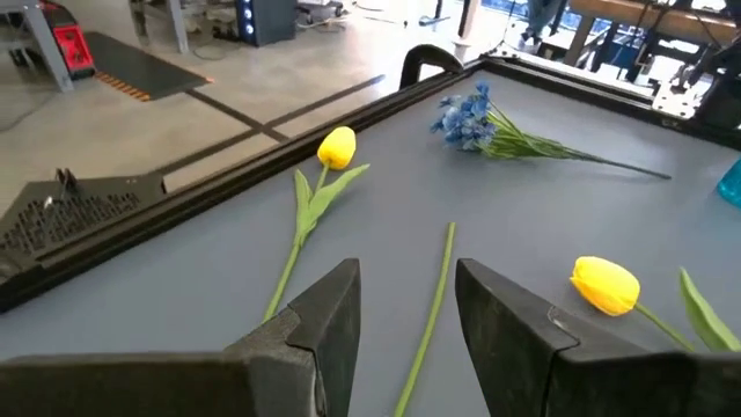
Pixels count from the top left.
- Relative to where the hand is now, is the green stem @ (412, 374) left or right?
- Hmm, right.
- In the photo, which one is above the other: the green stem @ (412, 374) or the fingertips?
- In the photo, the fingertips are above the green stem @ (412, 374).
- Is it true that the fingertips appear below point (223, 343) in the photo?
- No.
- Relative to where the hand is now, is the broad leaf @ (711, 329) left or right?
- Hmm, right.
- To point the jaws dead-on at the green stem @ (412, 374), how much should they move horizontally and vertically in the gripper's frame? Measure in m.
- Move the gripper 0.013 m to the right and 0.115 m down.
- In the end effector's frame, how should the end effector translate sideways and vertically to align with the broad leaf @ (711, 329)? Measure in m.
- The sideways and vertical offset from the gripper's axis to the broad leaf @ (711, 329) is 0.210 m to the right and 0.099 m down.
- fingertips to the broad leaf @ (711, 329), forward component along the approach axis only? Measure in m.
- Estimated 0.106 m.
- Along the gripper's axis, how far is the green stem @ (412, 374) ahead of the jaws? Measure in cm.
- The green stem @ (412, 374) is 8.4 cm ahead.
